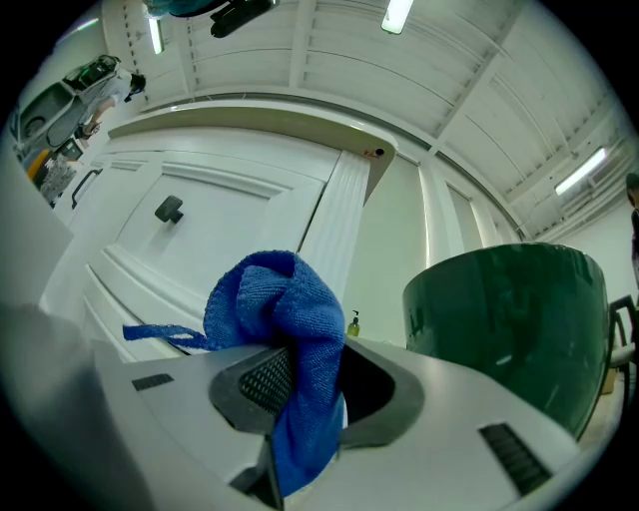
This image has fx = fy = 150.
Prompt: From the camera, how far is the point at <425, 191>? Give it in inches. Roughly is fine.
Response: 54 in

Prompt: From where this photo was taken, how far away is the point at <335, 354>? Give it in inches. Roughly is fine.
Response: 3 in

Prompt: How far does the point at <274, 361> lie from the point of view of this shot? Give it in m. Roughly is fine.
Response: 0.07 m

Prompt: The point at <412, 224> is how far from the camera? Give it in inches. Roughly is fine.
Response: 46 in

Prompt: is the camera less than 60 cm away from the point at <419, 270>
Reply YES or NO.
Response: NO

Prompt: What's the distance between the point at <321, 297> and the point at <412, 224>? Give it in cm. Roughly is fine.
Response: 141 cm

